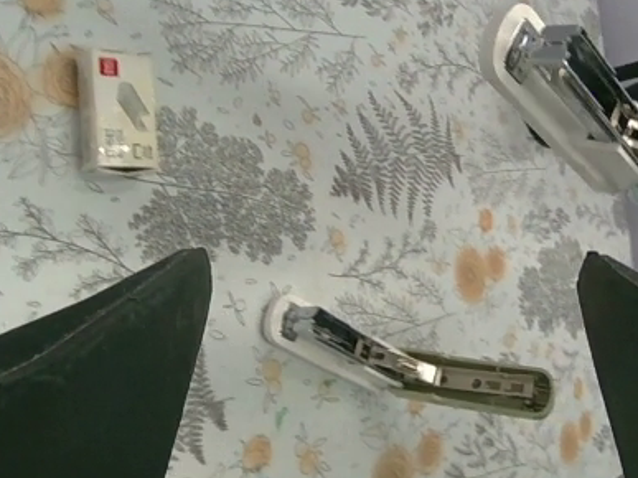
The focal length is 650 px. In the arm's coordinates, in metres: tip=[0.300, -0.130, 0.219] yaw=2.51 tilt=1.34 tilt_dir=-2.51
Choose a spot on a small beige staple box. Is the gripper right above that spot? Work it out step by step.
Small beige staple box: pixel (119, 104)
Where the gripper would land: (24, 321)
Offset right in the image: about 0.016 m
Offset up in the image: about 0.098 m
Image right, in the arm's axes = (cos(yaw), sin(yaw)) = (cos(2.51), sin(2.51)) = (-0.807, 0.590)
Image up, in the arm's axes = (-sin(yaw), cos(yaw)) = (-0.590, -0.807)
Move = offset right * image right + offset up * image up = 0.016 * (-0.807, 0.590) + 0.098 * (-0.590, -0.807) = (-0.071, -0.070) m
Goal = tip + move = (0.300, -0.130) + (-0.071, -0.070) = (0.229, -0.200) m
Length of the move = sqrt((-0.071)^2 + (-0.070)^2) = 0.100 m
Lined up (within 0.02 m)? 0.100 >= 0.02, so no
